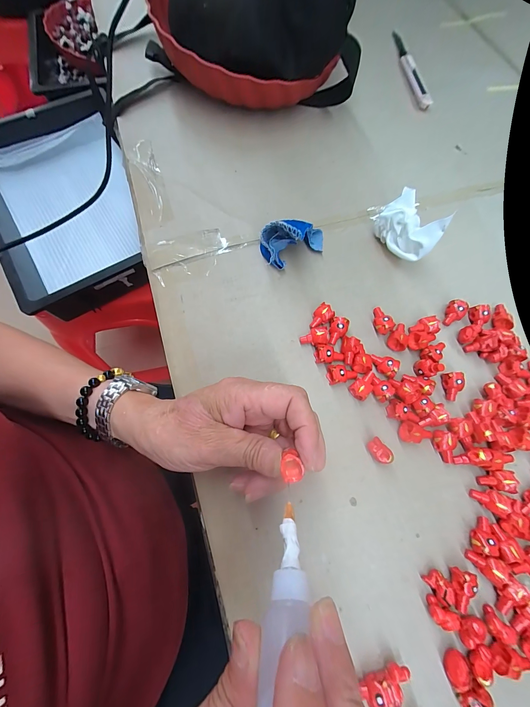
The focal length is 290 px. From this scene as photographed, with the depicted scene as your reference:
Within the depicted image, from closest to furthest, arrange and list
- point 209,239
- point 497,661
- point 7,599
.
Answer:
point 7,599
point 497,661
point 209,239

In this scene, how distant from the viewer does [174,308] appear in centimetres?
28.0

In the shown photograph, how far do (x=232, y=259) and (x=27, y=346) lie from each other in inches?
7.72

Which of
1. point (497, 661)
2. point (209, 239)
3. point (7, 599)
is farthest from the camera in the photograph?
point (209, 239)

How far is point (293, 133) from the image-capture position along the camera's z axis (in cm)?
37.5

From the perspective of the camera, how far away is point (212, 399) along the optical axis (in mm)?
184

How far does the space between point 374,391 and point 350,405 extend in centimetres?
2.3

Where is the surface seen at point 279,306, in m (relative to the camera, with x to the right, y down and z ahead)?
(0.014, -0.045, 0.280)

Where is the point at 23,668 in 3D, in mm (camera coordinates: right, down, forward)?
(-118, 154, 143)

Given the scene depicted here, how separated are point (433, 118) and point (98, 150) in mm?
696

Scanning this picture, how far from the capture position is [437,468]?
0.241 metres

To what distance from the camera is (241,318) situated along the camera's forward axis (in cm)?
27.4

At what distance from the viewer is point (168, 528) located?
261 mm

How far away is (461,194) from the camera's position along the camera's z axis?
33.4cm

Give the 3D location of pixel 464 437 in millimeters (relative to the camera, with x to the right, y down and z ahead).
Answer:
(163, 68, 240)

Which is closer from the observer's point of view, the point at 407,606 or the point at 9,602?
the point at 9,602

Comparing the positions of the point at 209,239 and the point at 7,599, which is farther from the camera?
the point at 209,239

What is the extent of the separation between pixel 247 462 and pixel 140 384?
0.349ft

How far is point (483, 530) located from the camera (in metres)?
0.219

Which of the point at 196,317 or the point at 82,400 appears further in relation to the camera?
the point at 196,317

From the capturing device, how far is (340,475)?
0.235 m

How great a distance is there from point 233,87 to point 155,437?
37.9cm

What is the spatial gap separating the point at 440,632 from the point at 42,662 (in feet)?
0.806
